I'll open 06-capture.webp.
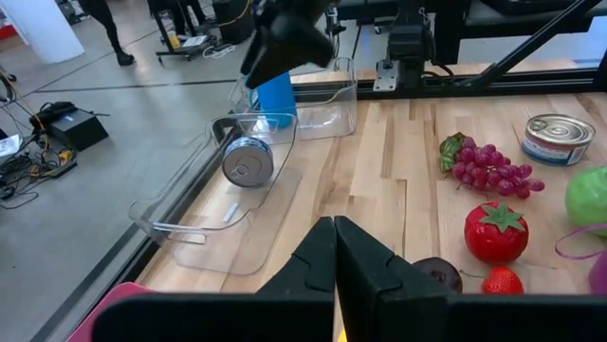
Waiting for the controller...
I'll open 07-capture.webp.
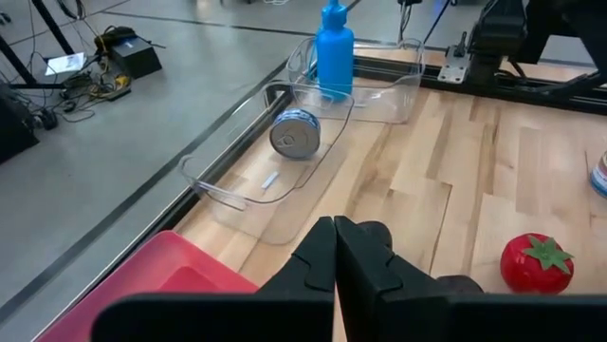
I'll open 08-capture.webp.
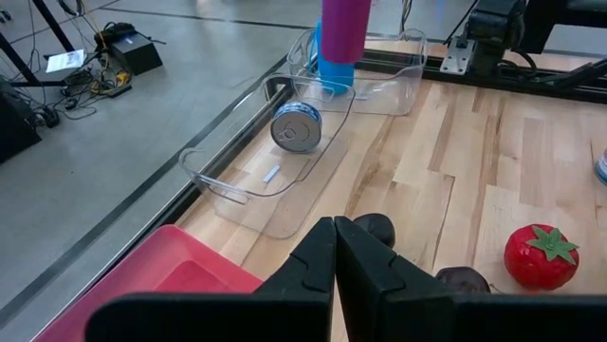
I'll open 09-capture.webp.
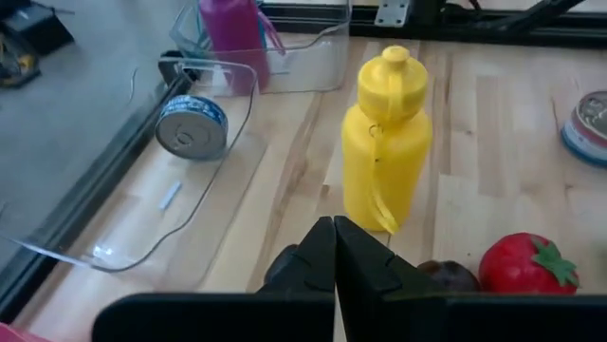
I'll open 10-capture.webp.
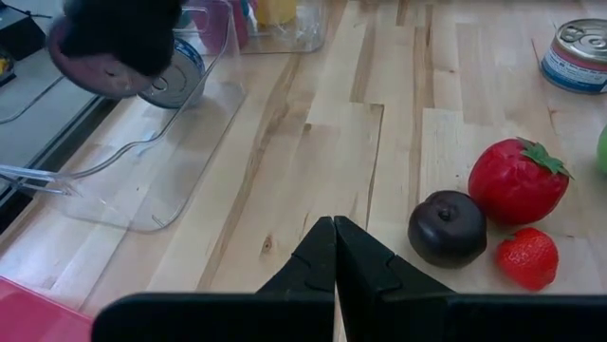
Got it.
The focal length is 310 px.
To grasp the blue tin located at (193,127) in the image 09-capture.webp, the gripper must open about 82 mm.
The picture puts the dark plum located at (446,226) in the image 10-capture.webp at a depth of 221 mm.
